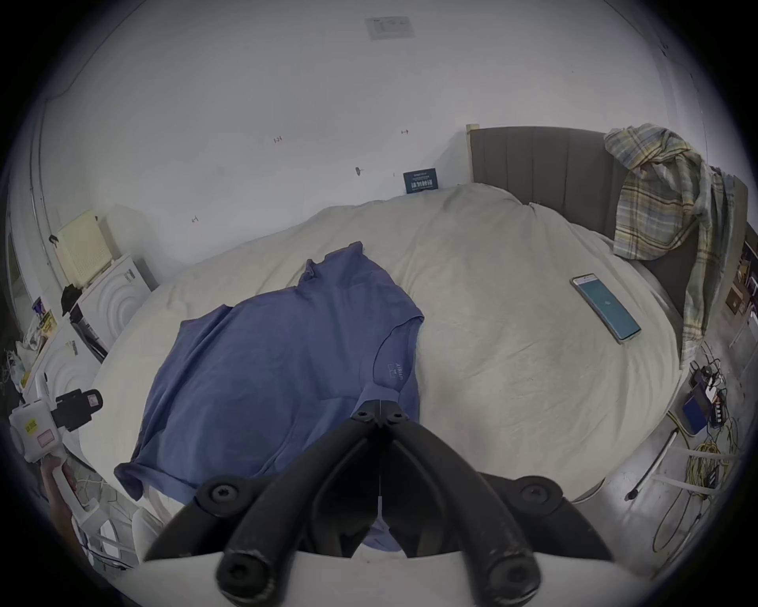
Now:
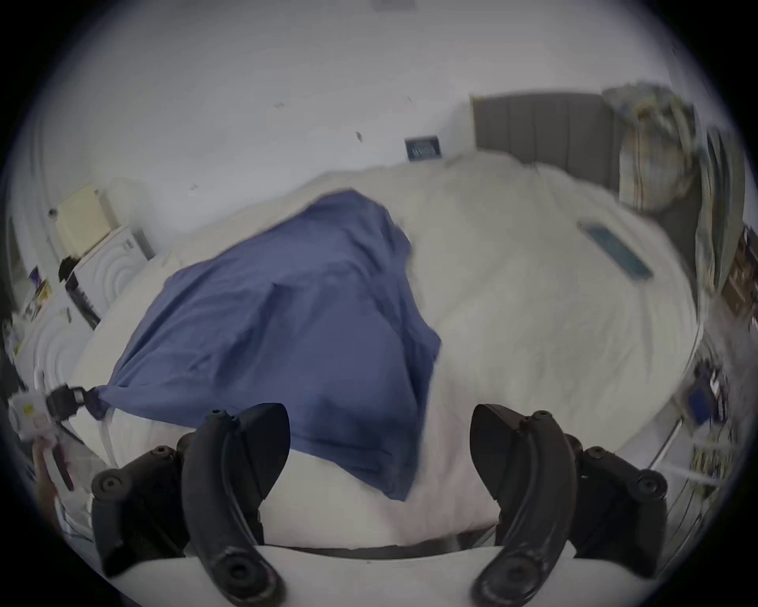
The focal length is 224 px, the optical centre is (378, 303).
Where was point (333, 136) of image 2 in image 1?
[332, 171]
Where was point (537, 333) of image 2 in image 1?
[518, 415]
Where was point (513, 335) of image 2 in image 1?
[497, 418]
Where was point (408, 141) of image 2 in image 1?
[406, 175]
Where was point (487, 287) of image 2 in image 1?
[480, 370]
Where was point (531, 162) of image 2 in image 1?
[528, 202]
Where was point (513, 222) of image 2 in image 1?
[509, 287]
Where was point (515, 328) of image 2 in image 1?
[499, 411]
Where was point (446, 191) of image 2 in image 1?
[445, 246]
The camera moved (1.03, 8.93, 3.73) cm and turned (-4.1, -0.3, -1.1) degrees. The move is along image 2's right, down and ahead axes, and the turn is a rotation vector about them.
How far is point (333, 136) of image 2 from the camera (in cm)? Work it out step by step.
In image 1: (332, 171)
Lens distortion: too large to triangulate
Depth: about 88.3 cm
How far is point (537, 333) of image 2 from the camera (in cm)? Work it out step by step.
In image 1: (518, 415)
Lens distortion: too large to triangulate
Depth: about 17.9 cm
